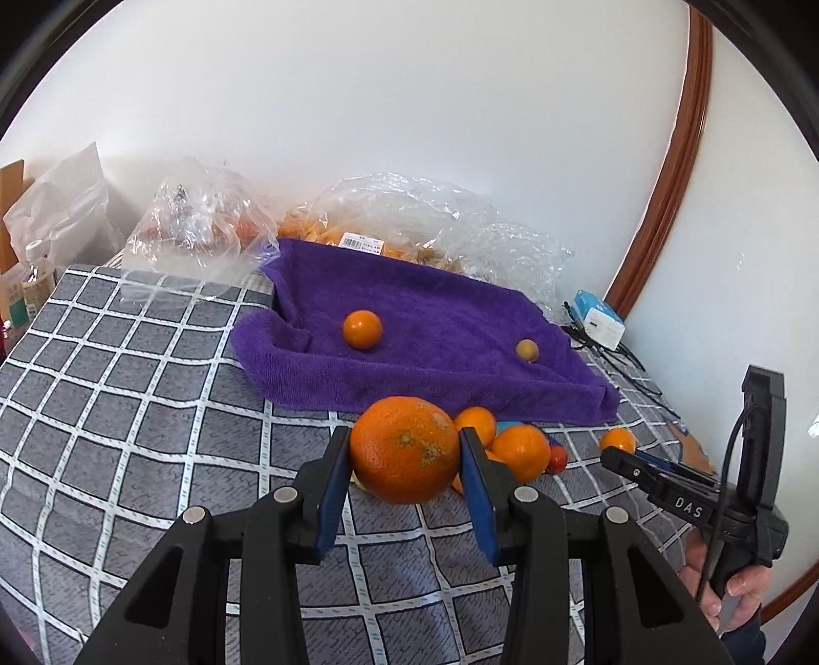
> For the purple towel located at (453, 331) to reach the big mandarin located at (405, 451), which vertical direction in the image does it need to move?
down
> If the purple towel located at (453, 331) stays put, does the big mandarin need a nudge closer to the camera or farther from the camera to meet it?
farther
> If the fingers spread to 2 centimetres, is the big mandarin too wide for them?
yes
